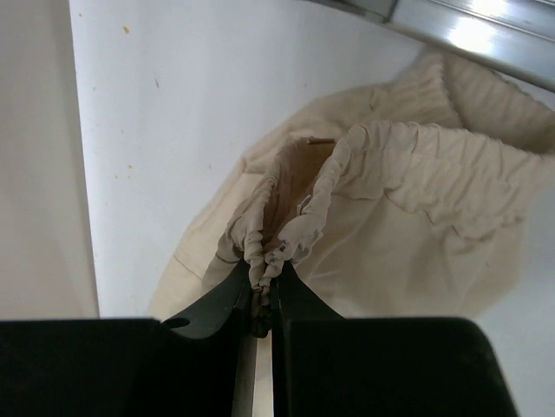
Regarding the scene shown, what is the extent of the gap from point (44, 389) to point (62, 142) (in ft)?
1.64

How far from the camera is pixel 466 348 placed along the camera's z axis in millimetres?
31

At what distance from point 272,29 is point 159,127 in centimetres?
16.1

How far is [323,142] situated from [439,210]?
3.17 inches

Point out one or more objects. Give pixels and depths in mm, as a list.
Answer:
- gathered elastic waistband (267,261): 120 mm
- trousers (416,217): 202 mm

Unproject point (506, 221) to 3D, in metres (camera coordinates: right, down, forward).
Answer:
(0.119, 0.006, 0.178)

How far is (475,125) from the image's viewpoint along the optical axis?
179mm

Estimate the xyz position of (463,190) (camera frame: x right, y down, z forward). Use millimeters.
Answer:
(98, -11, 182)

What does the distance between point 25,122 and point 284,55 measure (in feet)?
1.13

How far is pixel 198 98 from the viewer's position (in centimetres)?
28.5

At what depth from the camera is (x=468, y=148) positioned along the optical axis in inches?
6.83

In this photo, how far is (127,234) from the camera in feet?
1.54

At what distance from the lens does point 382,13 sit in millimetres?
147

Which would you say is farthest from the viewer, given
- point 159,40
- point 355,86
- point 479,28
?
point 159,40

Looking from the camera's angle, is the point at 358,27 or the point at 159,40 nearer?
the point at 358,27

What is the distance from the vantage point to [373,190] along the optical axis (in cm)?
20.4

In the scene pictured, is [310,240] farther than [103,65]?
No

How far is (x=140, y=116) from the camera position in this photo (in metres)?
0.34
